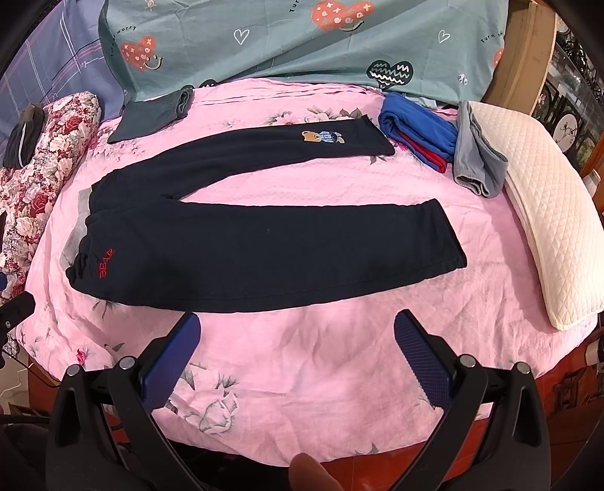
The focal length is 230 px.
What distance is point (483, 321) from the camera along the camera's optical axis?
24.0cm

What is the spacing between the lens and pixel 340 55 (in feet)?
1.472

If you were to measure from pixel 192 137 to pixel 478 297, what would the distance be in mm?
622

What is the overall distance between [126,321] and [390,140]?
577 mm

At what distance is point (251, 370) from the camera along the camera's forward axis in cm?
21.8

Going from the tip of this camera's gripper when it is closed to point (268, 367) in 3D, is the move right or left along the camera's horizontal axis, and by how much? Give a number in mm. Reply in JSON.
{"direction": "left", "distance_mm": 33}

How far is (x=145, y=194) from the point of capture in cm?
34.2

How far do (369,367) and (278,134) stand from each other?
16.29 inches

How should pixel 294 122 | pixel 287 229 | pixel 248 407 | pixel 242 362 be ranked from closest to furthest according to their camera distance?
pixel 248 407 → pixel 242 362 → pixel 287 229 → pixel 294 122

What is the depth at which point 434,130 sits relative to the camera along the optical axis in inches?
15.74

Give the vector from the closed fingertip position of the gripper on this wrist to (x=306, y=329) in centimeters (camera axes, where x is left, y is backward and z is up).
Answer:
(-0.7, -11.5, -5.5)

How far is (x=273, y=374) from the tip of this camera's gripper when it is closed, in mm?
134

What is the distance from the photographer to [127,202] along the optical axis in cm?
33.2

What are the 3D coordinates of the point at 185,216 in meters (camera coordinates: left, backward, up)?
(0.172, -0.319, 0.046)

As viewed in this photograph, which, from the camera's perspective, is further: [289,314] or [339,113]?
[339,113]

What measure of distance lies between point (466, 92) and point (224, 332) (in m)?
0.882

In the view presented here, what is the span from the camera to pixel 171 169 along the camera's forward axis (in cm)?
36.8

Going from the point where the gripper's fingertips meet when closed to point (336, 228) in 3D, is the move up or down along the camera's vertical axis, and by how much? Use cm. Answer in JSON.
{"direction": "up", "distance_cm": 6.1}

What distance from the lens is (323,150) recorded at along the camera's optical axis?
396 mm

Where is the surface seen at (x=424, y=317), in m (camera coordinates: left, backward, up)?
(-0.156, -0.248, -0.087)

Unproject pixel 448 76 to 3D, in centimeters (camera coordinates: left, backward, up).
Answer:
(-45.4, -44.8, 51.9)

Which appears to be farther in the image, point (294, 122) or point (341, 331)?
point (294, 122)

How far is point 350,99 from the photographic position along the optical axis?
0.500 m

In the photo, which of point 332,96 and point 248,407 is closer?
point 248,407

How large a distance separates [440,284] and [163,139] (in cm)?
62.5

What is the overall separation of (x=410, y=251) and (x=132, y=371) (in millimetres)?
317

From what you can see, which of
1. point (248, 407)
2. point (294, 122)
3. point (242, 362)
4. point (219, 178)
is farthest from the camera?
point (294, 122)
